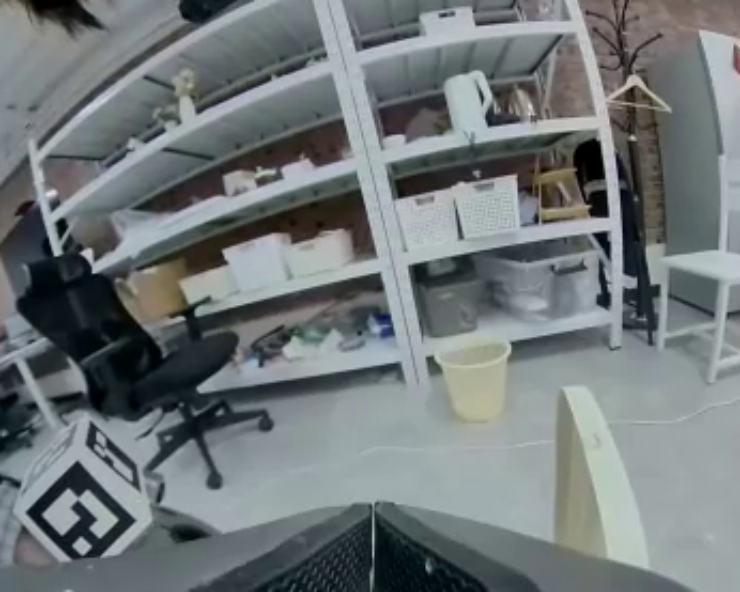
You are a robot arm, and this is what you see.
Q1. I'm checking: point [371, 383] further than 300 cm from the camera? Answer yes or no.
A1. No.

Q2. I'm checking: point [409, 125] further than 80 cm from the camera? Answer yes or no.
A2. Yes.

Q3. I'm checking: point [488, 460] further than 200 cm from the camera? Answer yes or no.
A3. No.

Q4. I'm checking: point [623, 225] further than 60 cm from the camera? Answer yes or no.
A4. Yes.

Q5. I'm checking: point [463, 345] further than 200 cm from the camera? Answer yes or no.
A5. No.

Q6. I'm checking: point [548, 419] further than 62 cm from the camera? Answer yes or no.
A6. Yes.

